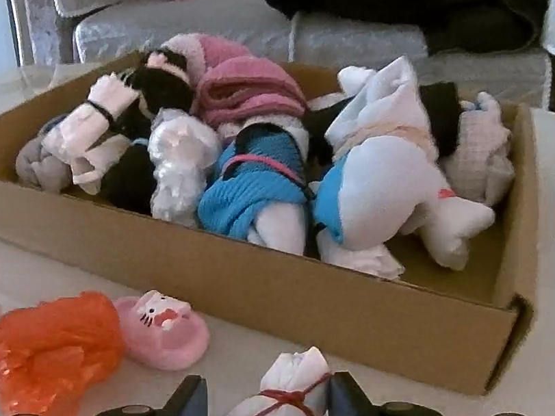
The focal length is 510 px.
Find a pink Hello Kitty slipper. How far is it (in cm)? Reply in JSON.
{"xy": [165, 330], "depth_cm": 19.0}
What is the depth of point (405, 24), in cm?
104.6
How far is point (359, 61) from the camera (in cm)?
104.6
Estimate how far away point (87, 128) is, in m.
0.277
